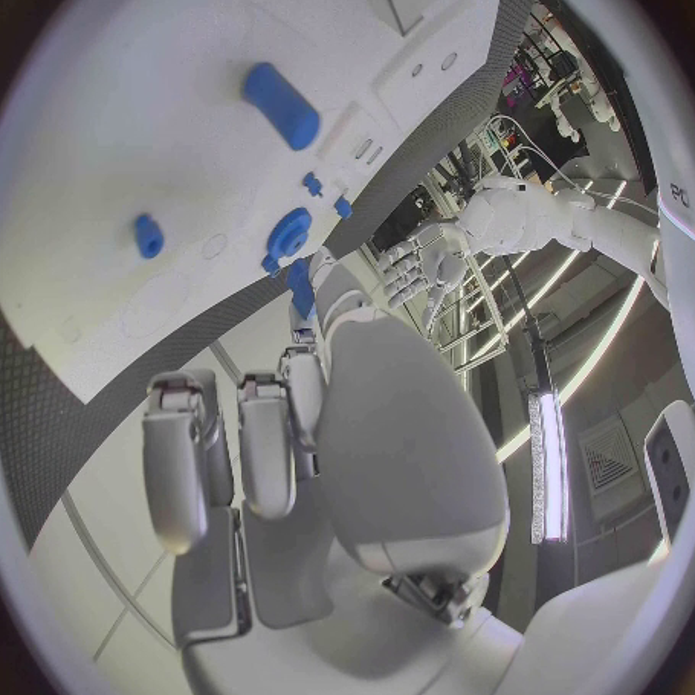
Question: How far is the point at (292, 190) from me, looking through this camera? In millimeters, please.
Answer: I'd say 175 mm.

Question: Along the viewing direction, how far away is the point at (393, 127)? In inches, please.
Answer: Approximately 7.3 in.

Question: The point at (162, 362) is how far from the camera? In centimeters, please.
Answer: That's 19.9 cm.

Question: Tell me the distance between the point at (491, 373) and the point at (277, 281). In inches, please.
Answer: I'd say 135.1 in.

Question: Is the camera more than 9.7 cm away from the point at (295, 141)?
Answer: no

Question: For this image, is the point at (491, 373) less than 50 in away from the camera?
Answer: no

